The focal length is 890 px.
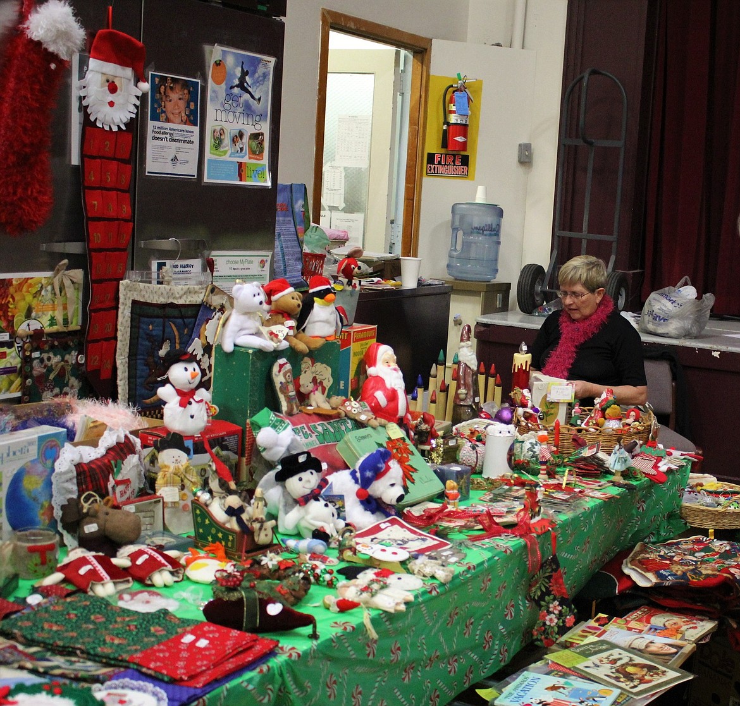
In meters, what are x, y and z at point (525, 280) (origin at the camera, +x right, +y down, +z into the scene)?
(0.93, -0.44, 5.35)

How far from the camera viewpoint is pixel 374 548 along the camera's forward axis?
179cm

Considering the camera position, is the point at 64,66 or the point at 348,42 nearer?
the point at 64,66

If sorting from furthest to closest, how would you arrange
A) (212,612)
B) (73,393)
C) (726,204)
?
(726,204) → (73,393) → (212,612)

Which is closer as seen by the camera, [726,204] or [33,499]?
[33,499]

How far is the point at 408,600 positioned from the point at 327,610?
6.3 inches

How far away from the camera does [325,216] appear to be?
602 centimetres

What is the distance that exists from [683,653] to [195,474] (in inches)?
49.2

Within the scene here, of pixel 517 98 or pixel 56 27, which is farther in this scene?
pixel 517 98

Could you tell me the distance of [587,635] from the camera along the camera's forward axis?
221 centimetres

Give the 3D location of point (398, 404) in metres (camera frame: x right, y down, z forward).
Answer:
(0.07, 0.13, 2.26)

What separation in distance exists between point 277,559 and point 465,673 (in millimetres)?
571

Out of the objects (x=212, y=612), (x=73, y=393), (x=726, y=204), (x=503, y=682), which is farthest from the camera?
(x=726, y=204)

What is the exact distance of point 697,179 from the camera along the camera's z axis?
5.42 metres

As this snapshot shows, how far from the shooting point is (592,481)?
8.30 ft

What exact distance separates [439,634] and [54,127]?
1.54 meters

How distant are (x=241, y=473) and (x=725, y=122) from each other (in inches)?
175

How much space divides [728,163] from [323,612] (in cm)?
464

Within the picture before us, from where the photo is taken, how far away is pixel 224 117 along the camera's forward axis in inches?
107

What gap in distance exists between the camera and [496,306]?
5668 mm

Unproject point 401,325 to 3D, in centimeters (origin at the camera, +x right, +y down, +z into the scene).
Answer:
(16, -13, 436)

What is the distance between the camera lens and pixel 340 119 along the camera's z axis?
5844 mm

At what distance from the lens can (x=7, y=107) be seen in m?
2.15
